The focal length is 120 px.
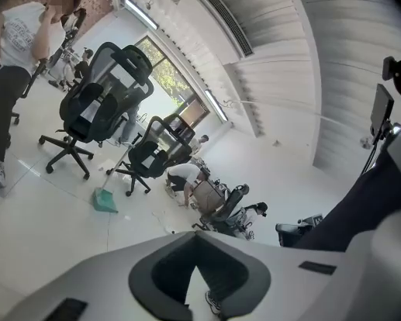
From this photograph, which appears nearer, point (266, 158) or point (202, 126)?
point (266, 158)

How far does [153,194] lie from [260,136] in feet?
16.418

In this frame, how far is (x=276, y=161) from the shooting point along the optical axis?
4046 millimetres

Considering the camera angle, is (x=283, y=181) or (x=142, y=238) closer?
(x=142, y=238)

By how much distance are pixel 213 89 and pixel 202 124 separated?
190.5 cm

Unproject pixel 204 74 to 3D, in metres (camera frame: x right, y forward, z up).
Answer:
(0.170, 4.478, 3.709)

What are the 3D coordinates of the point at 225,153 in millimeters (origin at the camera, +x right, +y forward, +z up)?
(1215, 5702, 369)

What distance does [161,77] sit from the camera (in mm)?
4711

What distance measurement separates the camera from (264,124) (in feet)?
14.076

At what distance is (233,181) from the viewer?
14.918ft

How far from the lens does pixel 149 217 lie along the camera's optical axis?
1.778 m

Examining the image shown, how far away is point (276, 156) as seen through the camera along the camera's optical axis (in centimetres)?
411.6

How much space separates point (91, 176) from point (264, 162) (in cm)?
509.5

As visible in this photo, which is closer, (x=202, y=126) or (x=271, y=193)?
(x=271, y=193)

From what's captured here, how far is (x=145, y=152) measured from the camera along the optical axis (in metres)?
1.635

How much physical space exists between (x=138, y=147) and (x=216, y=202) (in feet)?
9.648

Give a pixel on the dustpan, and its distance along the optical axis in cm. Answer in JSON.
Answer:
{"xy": [106, 200], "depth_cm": 128.5}

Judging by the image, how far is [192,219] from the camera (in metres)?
2.932
